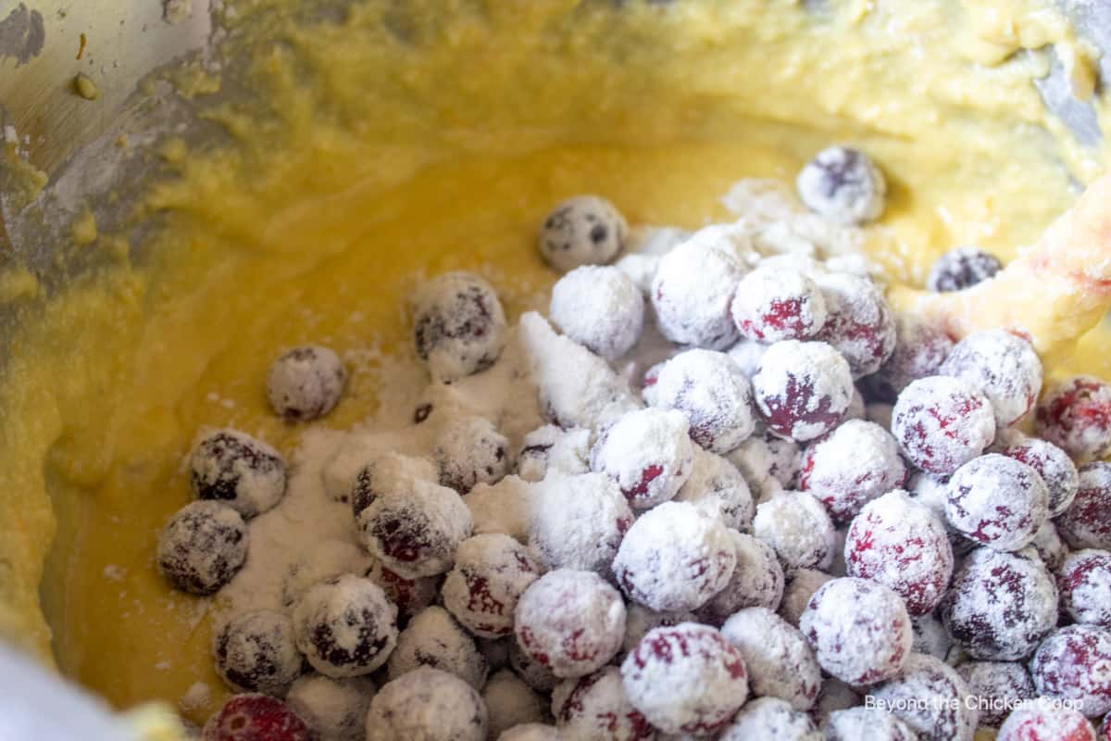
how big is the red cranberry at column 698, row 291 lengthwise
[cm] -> 1.7
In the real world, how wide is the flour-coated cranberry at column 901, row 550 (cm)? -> 1.6
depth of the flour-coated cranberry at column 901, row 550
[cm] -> 20.6
